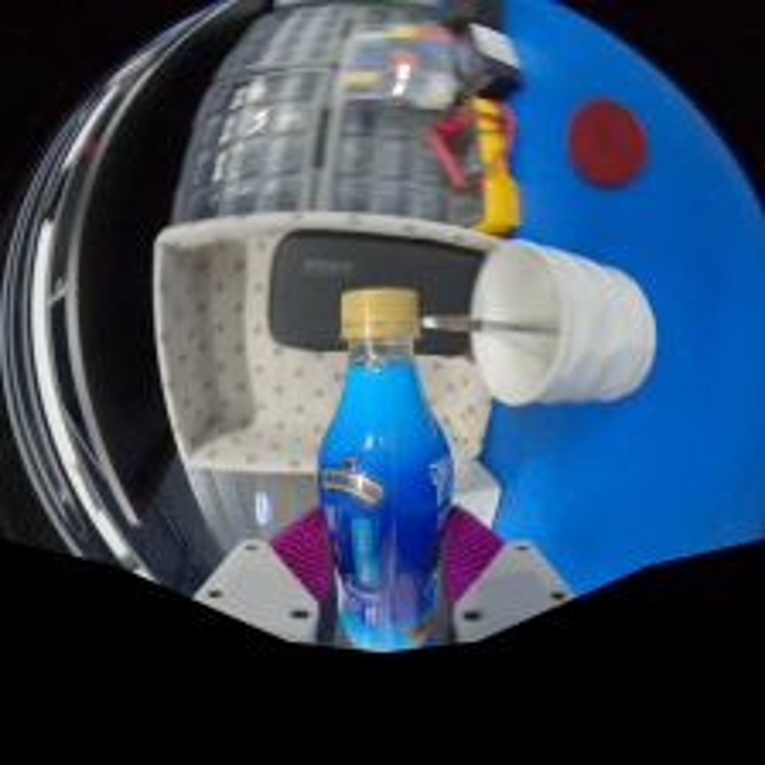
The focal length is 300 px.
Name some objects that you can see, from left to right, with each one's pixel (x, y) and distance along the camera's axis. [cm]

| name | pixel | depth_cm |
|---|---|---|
| beige polka dot bin | [237, 397] | 33.7 |
| black case | [312, 271] | 23.4 |
| yellow multimeter | [500, 216] | 23.4 |
| white cup | [602, 343] | 10.6 |

